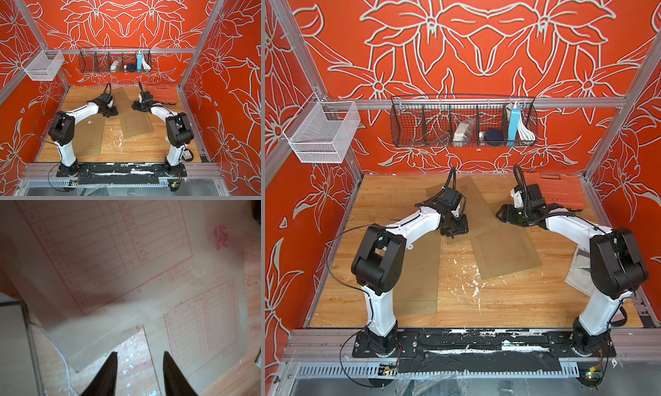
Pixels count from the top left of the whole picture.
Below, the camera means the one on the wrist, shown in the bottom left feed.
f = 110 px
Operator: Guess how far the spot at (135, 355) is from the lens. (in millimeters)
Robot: approximately 162 millimeters
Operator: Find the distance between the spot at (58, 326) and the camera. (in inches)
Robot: approximately 5 inches
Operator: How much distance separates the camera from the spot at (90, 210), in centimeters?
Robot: approximately 11 centimeters
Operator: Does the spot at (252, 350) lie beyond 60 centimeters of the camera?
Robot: no
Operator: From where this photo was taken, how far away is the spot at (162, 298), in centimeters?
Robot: approximately 16 centimeters
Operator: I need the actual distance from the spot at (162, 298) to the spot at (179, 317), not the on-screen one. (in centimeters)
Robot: approximately 5 centimeters
